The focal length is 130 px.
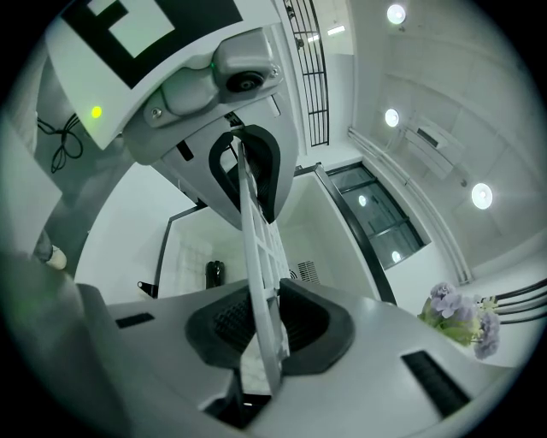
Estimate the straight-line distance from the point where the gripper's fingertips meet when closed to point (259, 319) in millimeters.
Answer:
46

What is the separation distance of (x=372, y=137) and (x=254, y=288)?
19.076 feet

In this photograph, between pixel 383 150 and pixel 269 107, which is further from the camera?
pixel 383 150

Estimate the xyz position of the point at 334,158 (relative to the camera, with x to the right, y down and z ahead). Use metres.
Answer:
(2.126, -1.977, 4.017)

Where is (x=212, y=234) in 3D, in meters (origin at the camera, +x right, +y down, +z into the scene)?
(-0.202, 0.063, 0.402)

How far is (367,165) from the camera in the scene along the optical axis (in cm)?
381.9

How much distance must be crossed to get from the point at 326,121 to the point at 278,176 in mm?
5171

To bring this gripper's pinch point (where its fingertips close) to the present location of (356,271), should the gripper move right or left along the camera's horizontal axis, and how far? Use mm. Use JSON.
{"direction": "right", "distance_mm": 143}

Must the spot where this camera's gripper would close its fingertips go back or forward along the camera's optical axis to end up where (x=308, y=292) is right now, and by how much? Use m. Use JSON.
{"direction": "back", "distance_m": 0.032}

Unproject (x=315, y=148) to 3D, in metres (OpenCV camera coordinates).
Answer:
(1.638, -2.591, 4.509)

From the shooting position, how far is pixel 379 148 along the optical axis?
10.672ft

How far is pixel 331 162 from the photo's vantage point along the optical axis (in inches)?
156.71

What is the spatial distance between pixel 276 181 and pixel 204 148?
2.41 inches

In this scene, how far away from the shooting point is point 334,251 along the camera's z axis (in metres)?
0.272

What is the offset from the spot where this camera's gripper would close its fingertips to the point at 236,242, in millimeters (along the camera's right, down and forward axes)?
(-132, 48, 362)

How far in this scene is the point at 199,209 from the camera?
320 millimetres

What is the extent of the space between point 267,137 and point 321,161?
15.479 feet

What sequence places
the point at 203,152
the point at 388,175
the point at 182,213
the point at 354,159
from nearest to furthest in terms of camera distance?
the point at 203,152
the point at 182,213
the point at 388,175
the point at 354,159

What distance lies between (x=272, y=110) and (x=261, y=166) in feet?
0.154

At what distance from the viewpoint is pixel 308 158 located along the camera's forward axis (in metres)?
4.320

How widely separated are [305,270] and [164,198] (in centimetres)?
51.2

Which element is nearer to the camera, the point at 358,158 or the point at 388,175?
the point at 388,175

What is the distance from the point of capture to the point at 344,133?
13.795 ft

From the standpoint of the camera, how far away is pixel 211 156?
7.6cm

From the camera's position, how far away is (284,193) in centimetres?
11.9

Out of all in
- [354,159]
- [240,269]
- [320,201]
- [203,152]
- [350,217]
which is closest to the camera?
[203,152]
